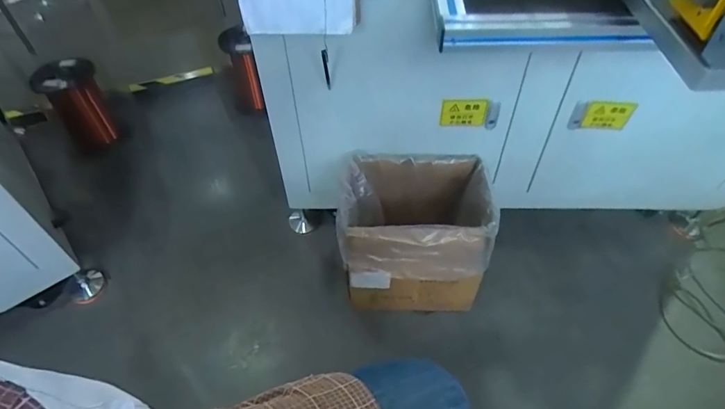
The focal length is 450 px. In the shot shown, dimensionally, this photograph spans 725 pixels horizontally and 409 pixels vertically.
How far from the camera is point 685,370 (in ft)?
3.662

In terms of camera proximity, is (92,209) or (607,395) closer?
(607,395)

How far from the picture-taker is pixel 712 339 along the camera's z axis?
1165 millimetres

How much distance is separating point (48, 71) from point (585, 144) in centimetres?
163.9

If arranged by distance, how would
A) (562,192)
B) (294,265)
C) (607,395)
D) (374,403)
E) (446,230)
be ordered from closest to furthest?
1. (374,403)
2. (446,230)
3. (607,395)
4. (562,192)
5. (294,265)

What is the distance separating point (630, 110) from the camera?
1.038m

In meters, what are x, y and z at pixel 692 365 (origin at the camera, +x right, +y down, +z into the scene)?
(0.824, 0.402, 1.122)

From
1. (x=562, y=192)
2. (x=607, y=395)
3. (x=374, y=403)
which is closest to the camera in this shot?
(x=374, y=403)

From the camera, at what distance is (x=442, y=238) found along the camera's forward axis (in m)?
1.000

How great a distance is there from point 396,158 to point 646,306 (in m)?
0.772

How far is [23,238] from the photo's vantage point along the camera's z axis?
1035mm

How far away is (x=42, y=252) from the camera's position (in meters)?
1.093

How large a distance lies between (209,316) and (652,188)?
1.348 meters

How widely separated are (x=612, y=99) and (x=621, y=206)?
1.363ft

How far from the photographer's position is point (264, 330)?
1.431 m

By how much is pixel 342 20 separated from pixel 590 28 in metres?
0.415

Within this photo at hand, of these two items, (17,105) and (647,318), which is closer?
(647,318)

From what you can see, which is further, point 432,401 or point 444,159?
point 444,159

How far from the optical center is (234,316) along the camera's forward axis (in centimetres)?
143.4

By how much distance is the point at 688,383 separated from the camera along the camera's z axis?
110.1cm

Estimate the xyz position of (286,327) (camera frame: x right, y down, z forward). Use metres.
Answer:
(-0.245, 0.397, 1.445)

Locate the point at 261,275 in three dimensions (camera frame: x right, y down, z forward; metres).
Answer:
(-0.334, 0.233, 1.482)

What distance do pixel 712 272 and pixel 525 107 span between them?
74.1cm
